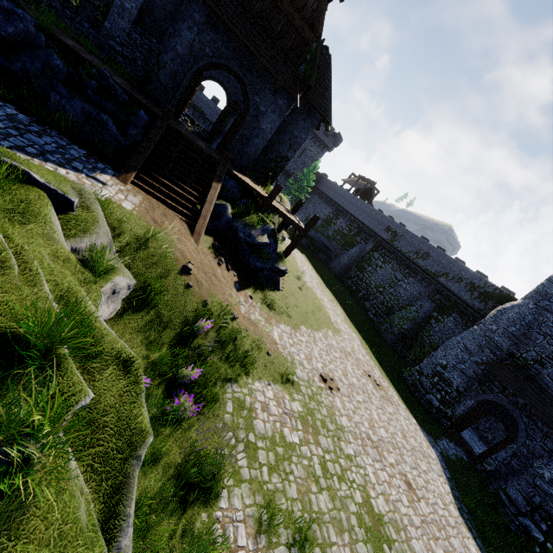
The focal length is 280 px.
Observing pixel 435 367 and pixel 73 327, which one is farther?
pixel 435 367

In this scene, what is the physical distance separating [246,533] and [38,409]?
16.5ft

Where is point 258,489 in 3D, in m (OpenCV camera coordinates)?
(-0.41, 4.95, 6.42)

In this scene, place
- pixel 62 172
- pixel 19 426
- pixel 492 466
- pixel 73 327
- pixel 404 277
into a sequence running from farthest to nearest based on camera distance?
pixel 404 277 → pixel 492 466 → pixel 62 172 → pixel 73 327 → pixel 19 426

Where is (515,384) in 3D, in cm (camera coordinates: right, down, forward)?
(1489, 676, 1723)

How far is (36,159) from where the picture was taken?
23.0 ft

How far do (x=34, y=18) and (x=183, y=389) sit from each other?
1311cm

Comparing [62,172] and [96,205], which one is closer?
[96,205]

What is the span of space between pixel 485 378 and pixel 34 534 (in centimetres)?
2402

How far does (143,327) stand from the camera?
7281mm

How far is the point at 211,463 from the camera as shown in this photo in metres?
6.03

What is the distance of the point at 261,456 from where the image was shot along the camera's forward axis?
7156 mm

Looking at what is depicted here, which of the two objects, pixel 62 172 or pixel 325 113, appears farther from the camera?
pixel 325 113

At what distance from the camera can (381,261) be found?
35.2 meters

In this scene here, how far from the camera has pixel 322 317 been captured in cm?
1925

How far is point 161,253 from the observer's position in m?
8.55

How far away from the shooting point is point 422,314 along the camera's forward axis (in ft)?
89.6

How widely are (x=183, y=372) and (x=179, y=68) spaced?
14.0m

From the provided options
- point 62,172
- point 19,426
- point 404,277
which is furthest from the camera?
point 404,277

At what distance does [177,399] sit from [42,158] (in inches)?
280

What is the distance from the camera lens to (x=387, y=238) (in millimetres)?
35438

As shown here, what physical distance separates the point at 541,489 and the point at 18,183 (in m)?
24.8

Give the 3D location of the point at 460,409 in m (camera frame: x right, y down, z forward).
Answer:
(12.86, 9.25, 19.28)
